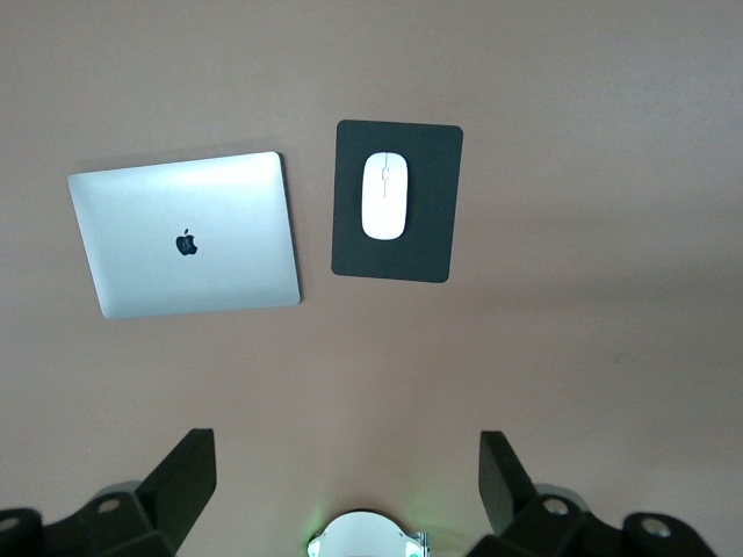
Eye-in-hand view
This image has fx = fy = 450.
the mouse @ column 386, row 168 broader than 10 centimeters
No.

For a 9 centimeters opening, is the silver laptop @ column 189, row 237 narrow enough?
No.

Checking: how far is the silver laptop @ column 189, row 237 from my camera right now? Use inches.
24.7 inches.

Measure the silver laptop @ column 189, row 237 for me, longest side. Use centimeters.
30.2 centimeters.

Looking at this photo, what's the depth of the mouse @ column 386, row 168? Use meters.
0.580 meters.

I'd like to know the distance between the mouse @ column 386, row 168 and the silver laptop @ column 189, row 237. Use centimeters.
28.9 centimeters.

